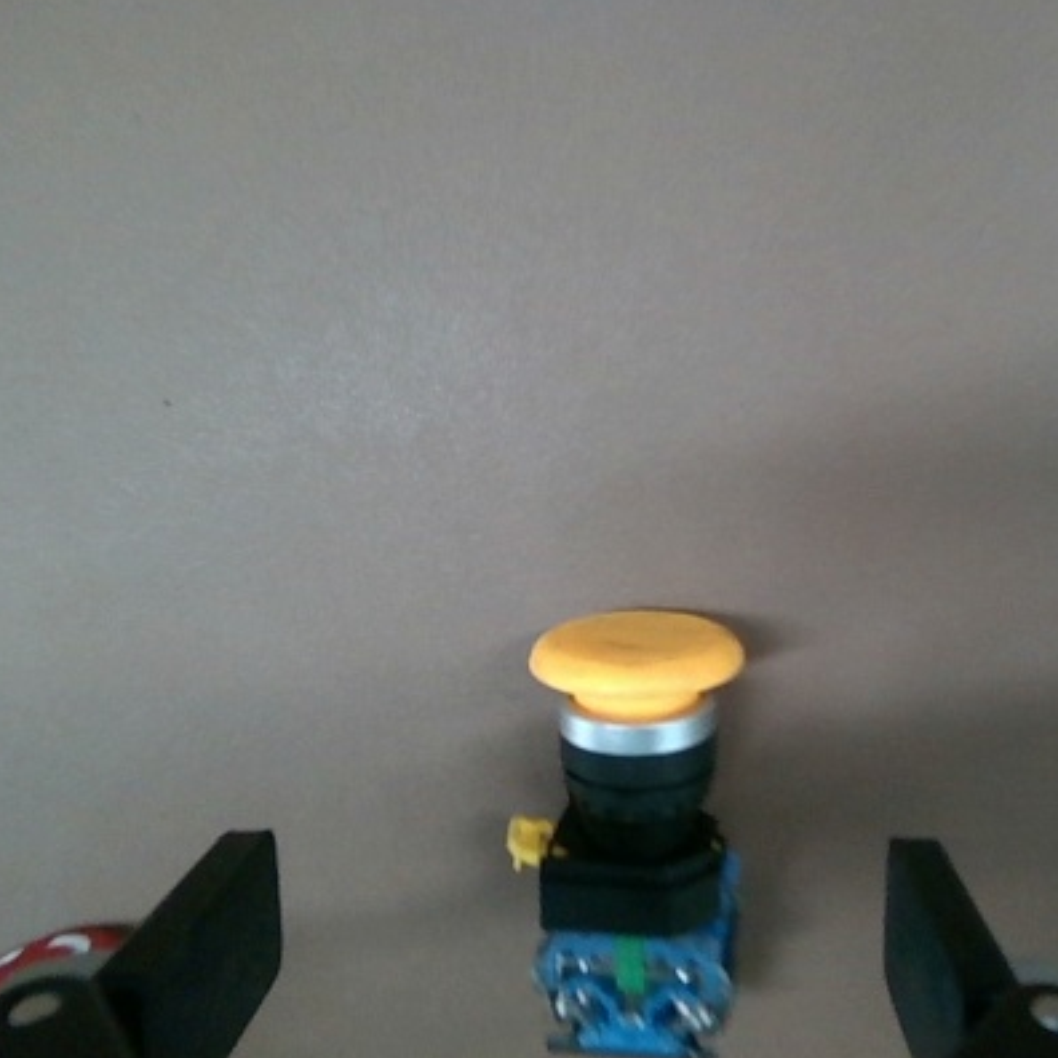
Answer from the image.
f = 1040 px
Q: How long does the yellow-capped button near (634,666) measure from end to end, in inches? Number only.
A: 1.5
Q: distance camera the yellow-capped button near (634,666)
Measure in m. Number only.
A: 0.185
